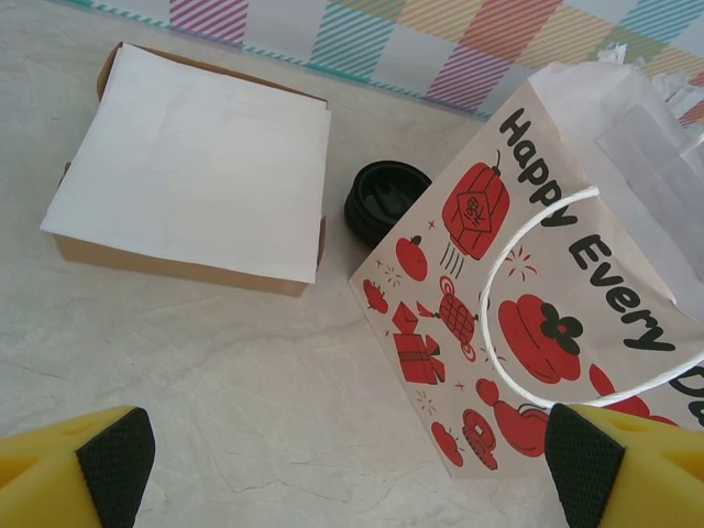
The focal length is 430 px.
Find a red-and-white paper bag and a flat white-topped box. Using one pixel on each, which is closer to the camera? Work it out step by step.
Red-and-white paper bag: at (550, 275), depth: about 22.8 cm
Flat white-topped box: at (198, 165), depth: about 36.8 cm
Comparison: 22.8 < 36.8
Answer: red-and-white paper bag
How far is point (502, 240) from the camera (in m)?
0.25
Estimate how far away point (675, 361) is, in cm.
19.0
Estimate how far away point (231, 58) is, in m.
0.53
